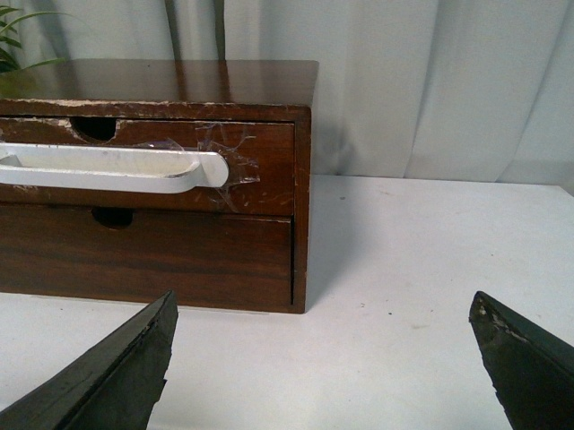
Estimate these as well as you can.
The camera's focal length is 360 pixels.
> i need the depth for the surface at (306, 242)
Measure in mm. Roughly is fine.
about 317 mm
> At what distance from the camera does the surface at (427, 310) appear in mm? Roughly is fine.
about 379 mm
> distance camera the surface at (565, 280)
Measure in mm. Roughly is fine.
about 420 mm
> I want the depth gap: how far behind the surface at (534, 359) is the surface at (151, 104) in mm? Roughly is fine.
about 190 mm
> From the camera's point of view, which is nearer: the surface at (217, 305) or the surface at (522, 160)?
the surface at (217, 305)
> How far apart, point to point, are the surface at (217, 305) and the surface at (565, 280) in mm? Roughly is fine.
about 406 mm
> what's the real distance the surface at (534, 359) to the surface at (306, 242)
Measure in mm. Roughly is fine.
about 244 mm
